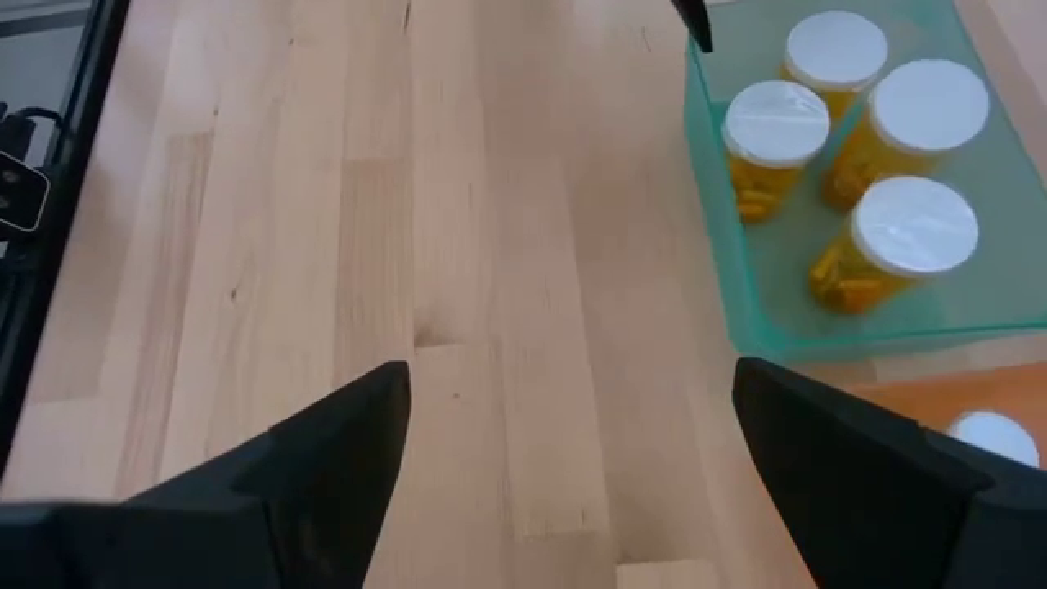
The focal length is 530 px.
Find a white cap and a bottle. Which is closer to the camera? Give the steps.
White cap: at (776, 123), depth ≈ 24.1 cm
Bottle: at (907, 239), depth ≈ 21.5 cm
Comparison: 21.5 < 24.1
Closer: bottle
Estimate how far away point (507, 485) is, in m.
0.260
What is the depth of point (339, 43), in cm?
38.0
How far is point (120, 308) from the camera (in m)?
0.316
